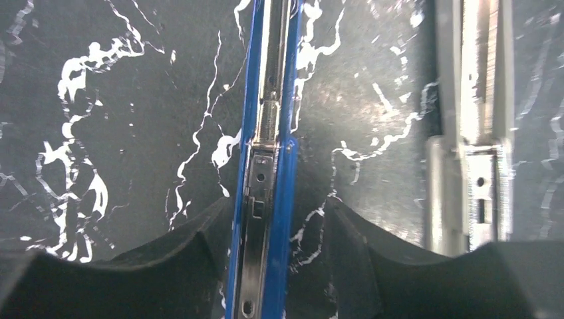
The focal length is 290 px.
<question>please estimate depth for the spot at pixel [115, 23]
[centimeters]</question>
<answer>17.2 cm</answer>
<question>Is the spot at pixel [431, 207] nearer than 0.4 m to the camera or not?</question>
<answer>yes</answer>
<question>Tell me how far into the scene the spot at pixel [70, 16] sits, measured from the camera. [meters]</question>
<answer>0.175 m</answer>
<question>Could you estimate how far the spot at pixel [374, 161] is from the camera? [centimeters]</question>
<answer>16.6 cm</answer>
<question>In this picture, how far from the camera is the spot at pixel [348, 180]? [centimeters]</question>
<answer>16.8 cm</answer>
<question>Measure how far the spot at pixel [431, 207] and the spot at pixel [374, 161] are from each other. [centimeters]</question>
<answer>4.2 cm</answer>
